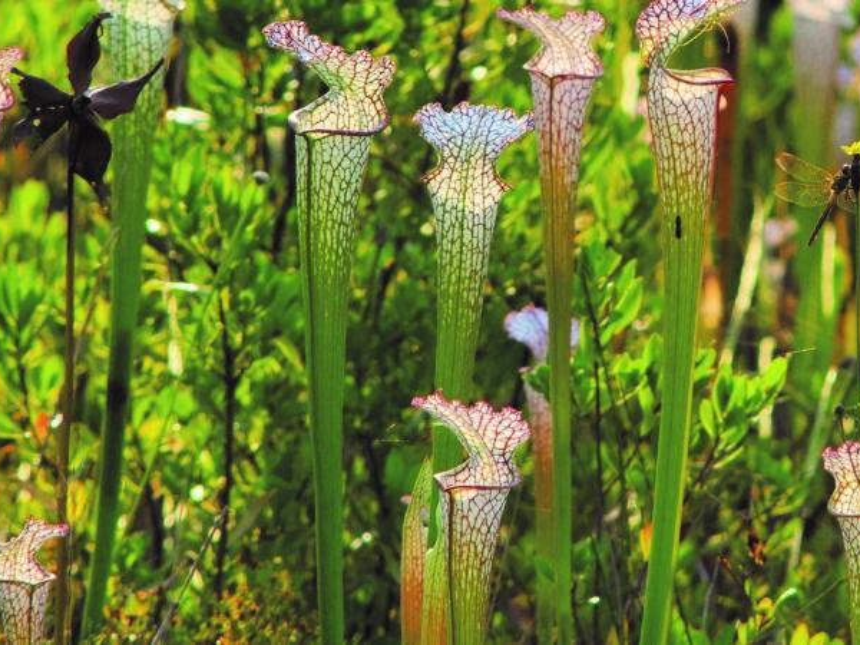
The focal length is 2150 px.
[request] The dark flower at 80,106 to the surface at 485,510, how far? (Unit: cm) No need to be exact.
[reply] Somewhere around 30 centimeters.
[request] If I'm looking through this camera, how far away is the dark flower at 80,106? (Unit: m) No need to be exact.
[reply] Approximately 1.09 meters.
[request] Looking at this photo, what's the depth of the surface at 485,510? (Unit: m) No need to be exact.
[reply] Somewhere near 1.01 meters.
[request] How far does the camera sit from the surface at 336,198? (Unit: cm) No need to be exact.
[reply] Depth: 107 centimeters.
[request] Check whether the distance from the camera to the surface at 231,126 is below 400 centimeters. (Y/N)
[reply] Y
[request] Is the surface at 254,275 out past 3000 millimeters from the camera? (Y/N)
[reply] N
